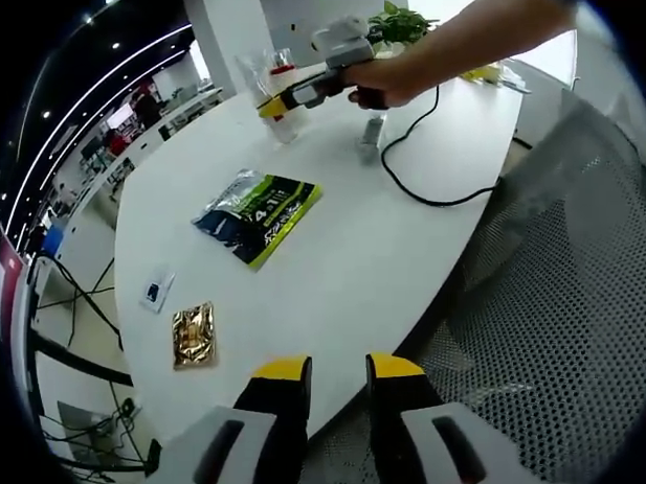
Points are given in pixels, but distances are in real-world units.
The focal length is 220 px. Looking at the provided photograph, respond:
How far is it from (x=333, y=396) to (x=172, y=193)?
0.445m

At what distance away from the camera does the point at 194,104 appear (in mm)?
1722

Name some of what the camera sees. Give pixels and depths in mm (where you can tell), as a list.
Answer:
- black cable (435, 203)
- small white card (156, 287): 226 mm
- gold sachet (193, 336): 177 mm
- white table (337, 262): 192 mm
- mesh chair (557, 294)

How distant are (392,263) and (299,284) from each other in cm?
8.1

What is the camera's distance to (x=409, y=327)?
0.145 metres

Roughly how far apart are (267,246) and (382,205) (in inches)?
4.90

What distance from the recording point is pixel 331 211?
0.754ft

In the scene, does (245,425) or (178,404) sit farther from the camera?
(178,404)

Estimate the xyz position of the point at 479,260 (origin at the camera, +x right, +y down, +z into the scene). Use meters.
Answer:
(0.142, 0.015, 0.166)

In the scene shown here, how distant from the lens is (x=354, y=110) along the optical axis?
0.395 meters

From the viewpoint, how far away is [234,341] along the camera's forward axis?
0.550 ft

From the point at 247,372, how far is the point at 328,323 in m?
0.080

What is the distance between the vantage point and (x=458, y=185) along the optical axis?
218 millimetres

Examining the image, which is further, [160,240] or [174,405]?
[160,240]

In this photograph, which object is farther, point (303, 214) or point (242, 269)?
point (303, 214)

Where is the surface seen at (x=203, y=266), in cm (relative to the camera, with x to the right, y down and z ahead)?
(-13.7, 2.6, 22.7)

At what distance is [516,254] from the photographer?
14.3 cm

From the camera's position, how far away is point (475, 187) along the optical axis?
212 mm
